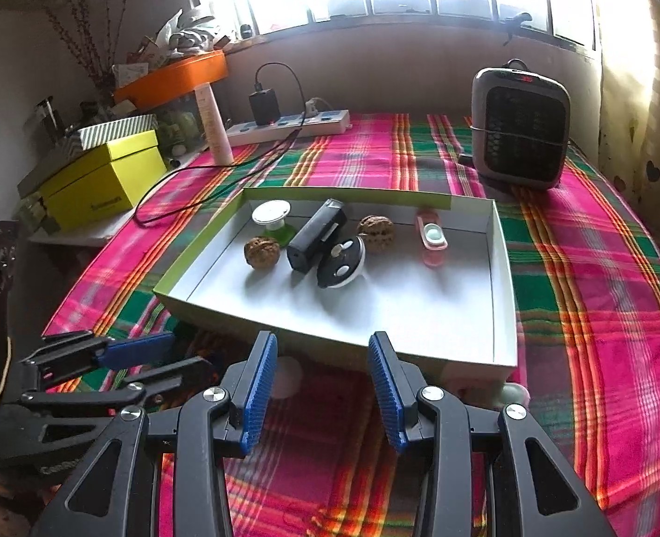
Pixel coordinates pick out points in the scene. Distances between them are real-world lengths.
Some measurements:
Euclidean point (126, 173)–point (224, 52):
40.7 cm
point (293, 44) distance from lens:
50.6 cm
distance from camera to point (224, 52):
52.6 cm
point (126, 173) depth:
38.2 cm
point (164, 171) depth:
49.3 cm
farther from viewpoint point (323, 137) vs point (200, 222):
point (323, 137)
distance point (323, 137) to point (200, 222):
25.1 cm
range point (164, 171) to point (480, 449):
62.8 cm
